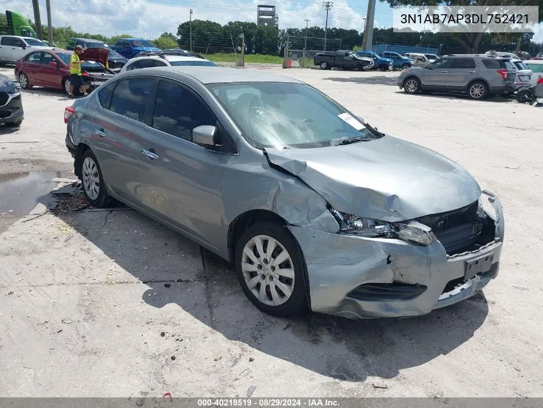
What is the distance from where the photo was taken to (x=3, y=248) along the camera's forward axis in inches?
183

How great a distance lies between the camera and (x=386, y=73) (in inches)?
1459

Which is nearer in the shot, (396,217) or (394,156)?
(396,217)

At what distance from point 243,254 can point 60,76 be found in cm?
1489

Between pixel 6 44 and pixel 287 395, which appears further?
pixel 6 44

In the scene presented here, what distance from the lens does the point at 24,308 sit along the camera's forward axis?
3643 millimetres

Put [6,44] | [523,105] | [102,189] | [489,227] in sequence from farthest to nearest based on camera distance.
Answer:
[6,44] > [523,105] > [102,189] > [489,227]

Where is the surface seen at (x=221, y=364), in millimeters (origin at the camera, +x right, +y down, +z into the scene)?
(-325, 1048, 3080)

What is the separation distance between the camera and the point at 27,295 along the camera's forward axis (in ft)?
12.6

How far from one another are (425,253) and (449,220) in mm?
546

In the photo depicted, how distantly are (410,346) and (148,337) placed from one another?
1.87 metres

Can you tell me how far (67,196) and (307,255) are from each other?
13.9 ft

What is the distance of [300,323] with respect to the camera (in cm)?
354

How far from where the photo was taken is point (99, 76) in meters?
15.7

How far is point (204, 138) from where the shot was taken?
12.2 ft

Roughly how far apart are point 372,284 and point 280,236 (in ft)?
2.31

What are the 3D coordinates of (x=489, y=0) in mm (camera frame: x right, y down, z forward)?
(13666, -12738, 29468)

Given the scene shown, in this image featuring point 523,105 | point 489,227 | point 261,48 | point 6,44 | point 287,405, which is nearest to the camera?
point 287,405

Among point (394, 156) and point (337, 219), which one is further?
point (394, 156)

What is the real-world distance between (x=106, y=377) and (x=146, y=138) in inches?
92.4

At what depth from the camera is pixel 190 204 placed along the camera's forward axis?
4.07m

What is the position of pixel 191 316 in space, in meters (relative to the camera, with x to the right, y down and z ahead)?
(-0.61, 0.86, 3.61)

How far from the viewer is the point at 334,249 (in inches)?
122
